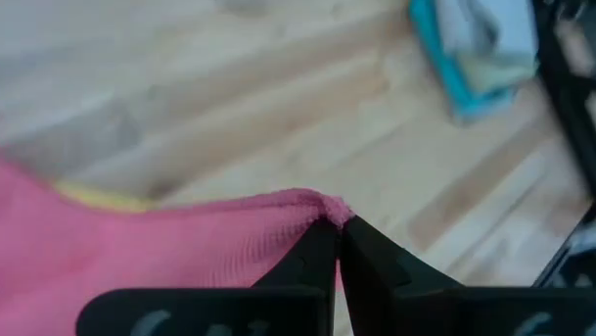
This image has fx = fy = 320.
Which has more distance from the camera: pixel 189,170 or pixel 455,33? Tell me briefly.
The farther one is pixel 455,33.

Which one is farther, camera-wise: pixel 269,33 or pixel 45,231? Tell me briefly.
The farther one is pixel 269,33.

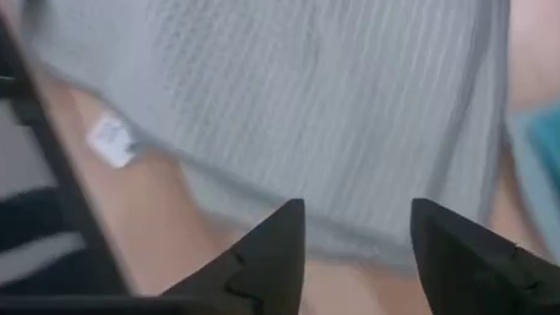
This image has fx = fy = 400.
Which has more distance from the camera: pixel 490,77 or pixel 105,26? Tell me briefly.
The farther one is pixel 105,26.

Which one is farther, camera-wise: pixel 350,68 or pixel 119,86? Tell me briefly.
The farther one is pixel 119,86.

